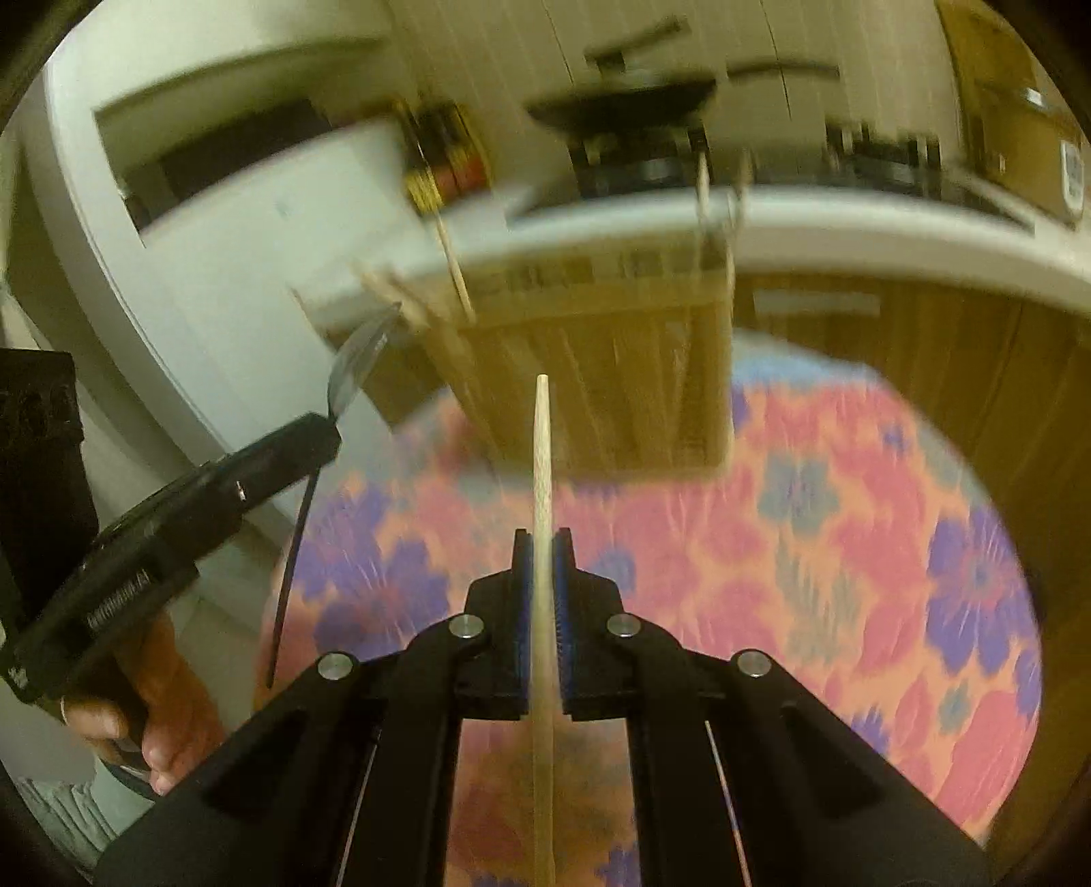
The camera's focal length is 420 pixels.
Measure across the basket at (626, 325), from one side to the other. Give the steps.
Actual span ≈ 15.7 cm
Edges: (567, 248), (591, 477)
Span in the image = √((591 - 567)² + (477 - 248)²) = 230 px
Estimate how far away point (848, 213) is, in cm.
26.4
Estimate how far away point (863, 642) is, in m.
0.161
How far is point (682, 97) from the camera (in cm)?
40.2
